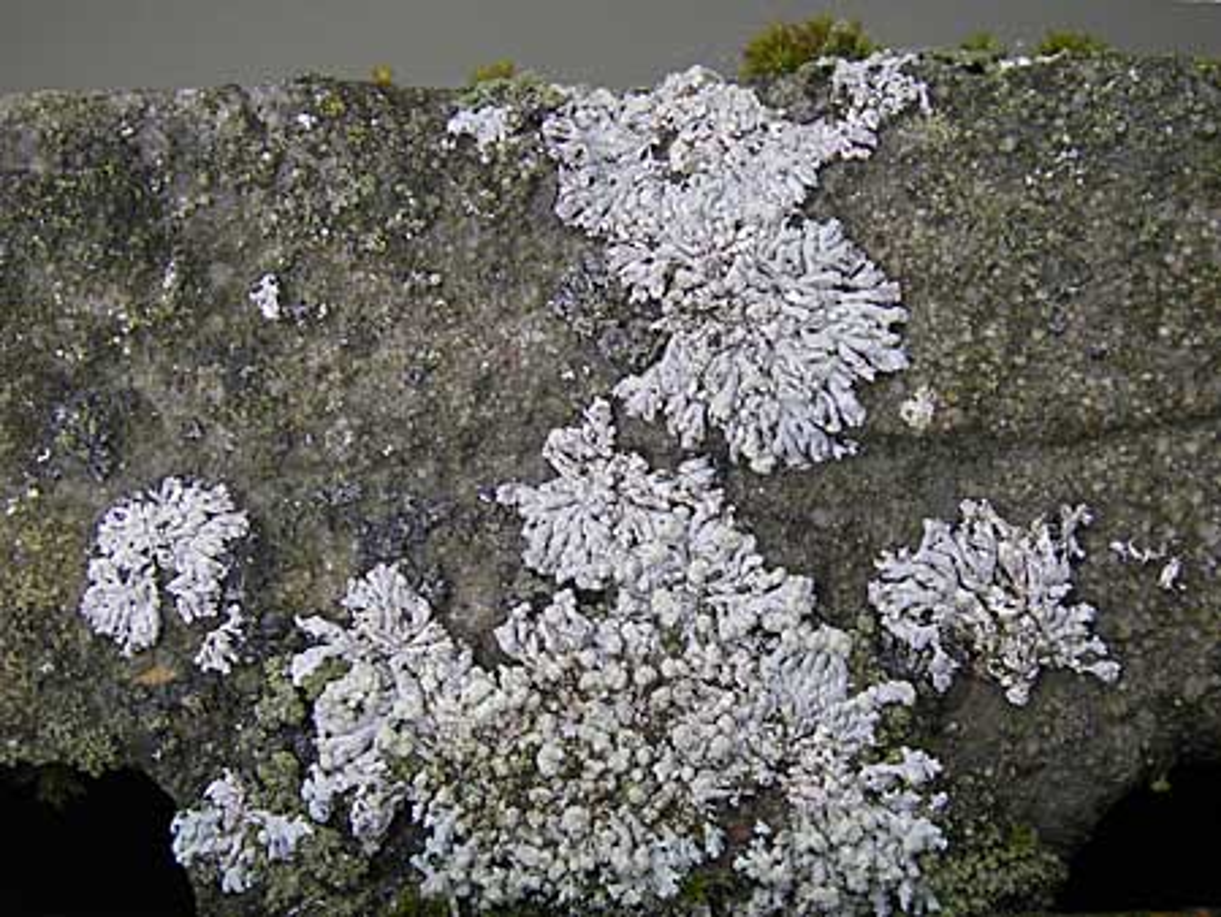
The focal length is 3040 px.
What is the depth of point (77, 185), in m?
0.222
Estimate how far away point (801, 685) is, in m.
0.217
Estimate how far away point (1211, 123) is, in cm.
21.9
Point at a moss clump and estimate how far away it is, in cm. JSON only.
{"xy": [804, 44], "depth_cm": 23.6}
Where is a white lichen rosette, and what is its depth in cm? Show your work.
Position in the image: (739, 256)
Endpoints: (668, 77), (820, 457)
Apparent size = sqrt((820 - 668)^2 + (457 - 77)^2) = 409 px
Real size: about 3.0 cm
Distance from the camera = focal length * real size / apparent size = 3040 * 3.0 / 409 = 22.3 cm
